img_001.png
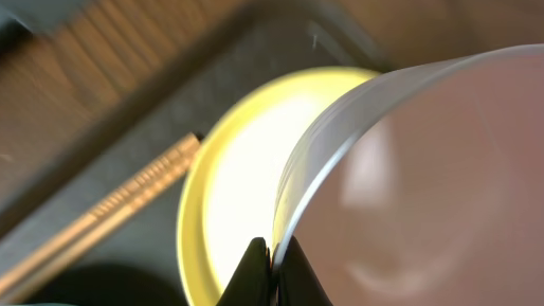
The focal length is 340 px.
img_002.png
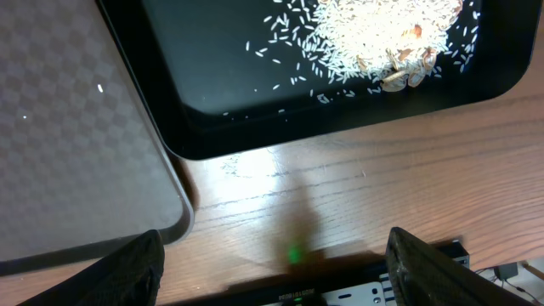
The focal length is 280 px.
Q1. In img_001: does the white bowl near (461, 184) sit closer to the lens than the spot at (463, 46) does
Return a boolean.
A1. True

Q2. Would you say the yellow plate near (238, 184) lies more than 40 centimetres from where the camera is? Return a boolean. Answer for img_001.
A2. False

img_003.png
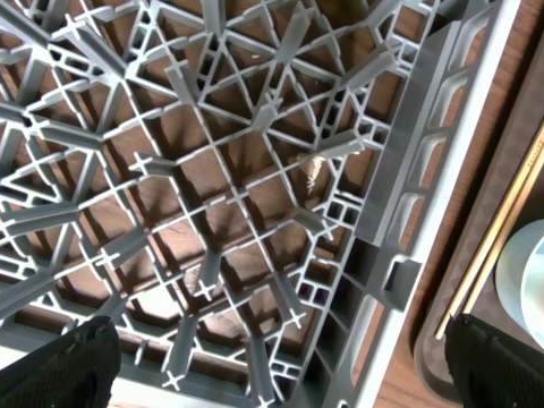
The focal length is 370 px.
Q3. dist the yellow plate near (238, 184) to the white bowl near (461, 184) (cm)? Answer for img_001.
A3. 11.5 centimetres

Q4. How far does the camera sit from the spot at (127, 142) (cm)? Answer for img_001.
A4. 20.9 centimetres

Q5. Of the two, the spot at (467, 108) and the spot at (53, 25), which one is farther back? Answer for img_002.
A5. The spot at (467, 108)

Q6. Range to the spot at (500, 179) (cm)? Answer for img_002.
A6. 29.0 centimetres

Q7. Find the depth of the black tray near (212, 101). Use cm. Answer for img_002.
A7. 24.1 centimetres

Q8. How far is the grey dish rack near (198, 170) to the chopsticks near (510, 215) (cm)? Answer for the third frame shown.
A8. 26.9 centimetres

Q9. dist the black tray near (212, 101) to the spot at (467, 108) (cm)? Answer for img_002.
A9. 23.1 centimetres

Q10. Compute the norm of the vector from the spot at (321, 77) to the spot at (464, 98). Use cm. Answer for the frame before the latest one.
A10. 11.1 centimetres

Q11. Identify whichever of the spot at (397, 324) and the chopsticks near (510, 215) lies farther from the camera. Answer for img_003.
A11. The chopsticks near (510, 215)

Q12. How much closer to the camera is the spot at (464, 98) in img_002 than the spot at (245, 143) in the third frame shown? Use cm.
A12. 7.6 centimetres

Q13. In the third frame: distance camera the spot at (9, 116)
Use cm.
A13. 24.5 centimetres

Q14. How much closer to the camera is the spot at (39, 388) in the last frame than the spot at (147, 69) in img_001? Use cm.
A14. 15.0 centimetres

